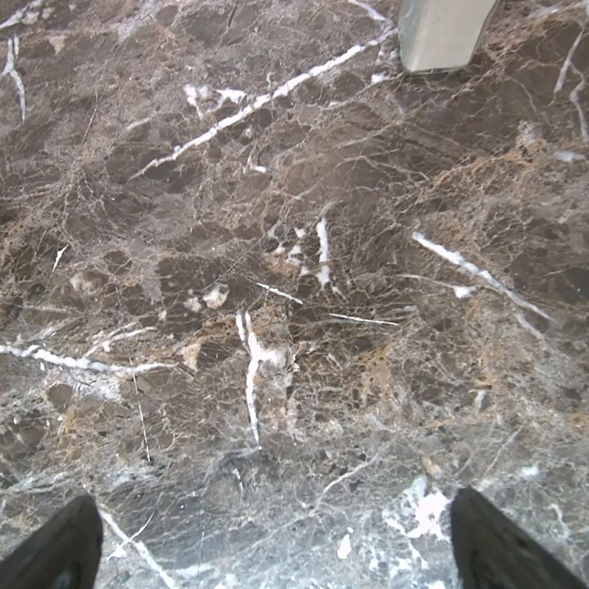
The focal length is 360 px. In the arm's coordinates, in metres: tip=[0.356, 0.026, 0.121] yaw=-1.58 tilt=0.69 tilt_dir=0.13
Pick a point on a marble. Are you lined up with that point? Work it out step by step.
Marble: pixel (345, 288)
Where the gripper would land if lowered vertically: (297, 448)
Offset right in the picture ≈ 0.028 m
Offset up in the picture ≈ 0.084 m
Picture right, in the arm's axes = (cos(yaw), sin(yaw)) = (cos(-1.58), sin(-1.58)) = (-0.009, -1.000)
Picture up, in the arm's axes = (-sin(yaw), cos(yaw)) = (1.000, -0.009)
Move = offset right × picture right + offset up × picture up = 0.028 × (-0.009, -1.000) + 0.084 × (1.000, -0.009) = (0.084, -0.029) m
Target = tip + move = (0.356, 0.026) + (0.084, -0.029) = (0.440, -0.003) m
Length of the move = √(0.084² + (-0.029)²) = 0.089 m
Lined up (within 0.02 m)? 0.089 ≥ 0.02, so no
